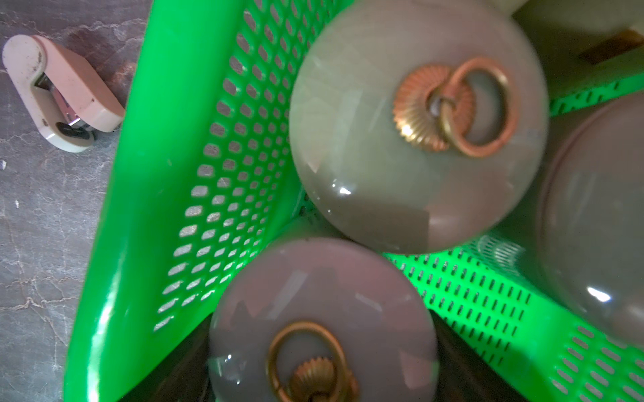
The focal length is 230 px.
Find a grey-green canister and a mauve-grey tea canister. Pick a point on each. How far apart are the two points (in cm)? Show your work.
Grey-green canister: pixel (400, 139), depth ≈ 6.9 cm
Mauve-grey tea canister: pixel (320, 296), depth ≈ 6.6 cm
Difference across the image ≈ 5.0 cm
Depth difference = 6.9 − 6.6 = 0.3 cm
Straight-line distance = √(difference across the image² + depth difference²) = √(5.0² + 0.3²) = 5.0 cm
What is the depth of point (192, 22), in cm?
6.9
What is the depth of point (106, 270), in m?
0.075
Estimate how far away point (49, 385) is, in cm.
18.8
